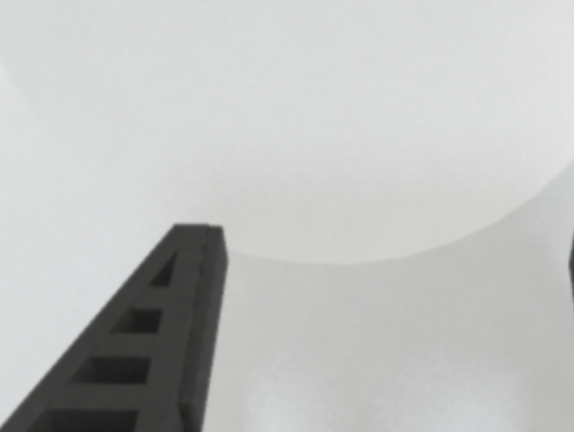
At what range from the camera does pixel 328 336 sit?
160 mm

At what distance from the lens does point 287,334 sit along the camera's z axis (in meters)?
0.16

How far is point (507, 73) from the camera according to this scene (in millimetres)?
136

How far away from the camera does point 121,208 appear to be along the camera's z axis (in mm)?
158

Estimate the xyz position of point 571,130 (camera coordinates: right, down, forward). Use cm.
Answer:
(3.8, -1.2, 13.9)

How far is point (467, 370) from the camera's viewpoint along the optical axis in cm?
15.4

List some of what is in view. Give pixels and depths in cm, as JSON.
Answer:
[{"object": "plate", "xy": [378, 51], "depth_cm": 13.7}]

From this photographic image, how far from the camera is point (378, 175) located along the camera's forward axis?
0.486 feet

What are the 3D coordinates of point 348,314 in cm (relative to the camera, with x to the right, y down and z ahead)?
(0.9, 1.5, 15.9)

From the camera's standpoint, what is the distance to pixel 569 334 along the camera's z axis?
147 mm

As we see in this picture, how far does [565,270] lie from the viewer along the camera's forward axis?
5.76 inches
